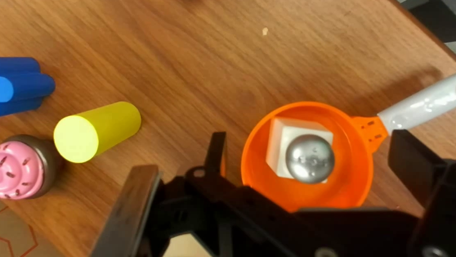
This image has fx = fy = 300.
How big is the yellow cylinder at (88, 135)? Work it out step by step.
True span ≈ 6.2 cm
Endpoints: (55, 145), (140, 120)
Apparent span = sqrt((140 - 55)^2 + (145 - 120)^2) = 89 px
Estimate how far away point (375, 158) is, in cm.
22.9
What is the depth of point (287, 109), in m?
0.202
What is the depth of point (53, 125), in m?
0.256
